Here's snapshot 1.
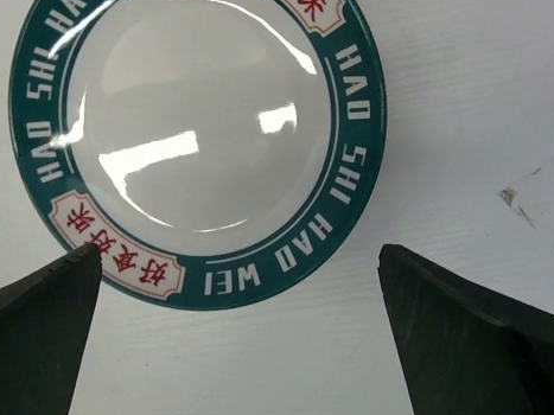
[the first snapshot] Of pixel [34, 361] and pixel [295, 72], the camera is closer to pixel [34, 361].
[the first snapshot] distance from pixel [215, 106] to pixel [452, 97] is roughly 12.6cm
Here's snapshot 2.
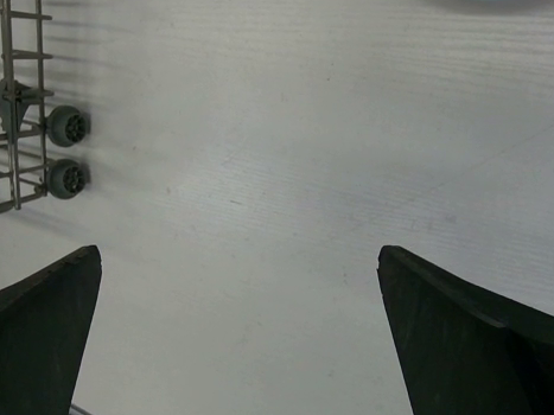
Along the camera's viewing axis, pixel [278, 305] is 36.0cm out.
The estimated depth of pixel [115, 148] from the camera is 38.9cm.
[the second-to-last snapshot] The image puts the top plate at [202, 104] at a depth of 25.6cm.
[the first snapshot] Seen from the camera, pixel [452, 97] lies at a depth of 24.7cm.
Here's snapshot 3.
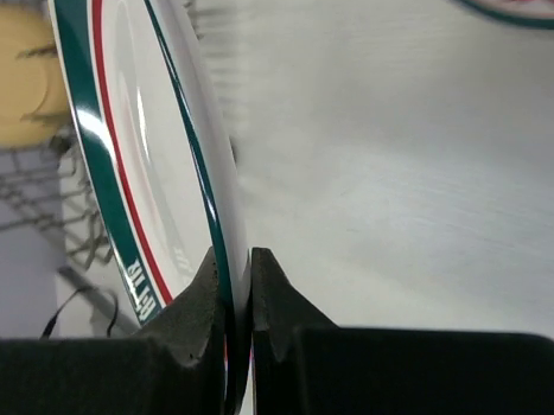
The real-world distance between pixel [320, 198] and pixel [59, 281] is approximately 76.0cm.
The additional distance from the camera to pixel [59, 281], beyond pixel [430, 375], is 92.0cm.
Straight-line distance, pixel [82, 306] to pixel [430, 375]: 93.5cm.
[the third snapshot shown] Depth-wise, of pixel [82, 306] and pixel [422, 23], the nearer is pixel [422, 23].
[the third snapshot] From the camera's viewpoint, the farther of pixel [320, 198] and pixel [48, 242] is pixel [48, 242].
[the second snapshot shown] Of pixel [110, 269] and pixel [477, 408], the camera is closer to pixel [477, 408].
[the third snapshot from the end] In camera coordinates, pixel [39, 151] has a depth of 25.7cm.
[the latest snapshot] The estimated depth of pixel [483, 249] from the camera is 30.8cm.
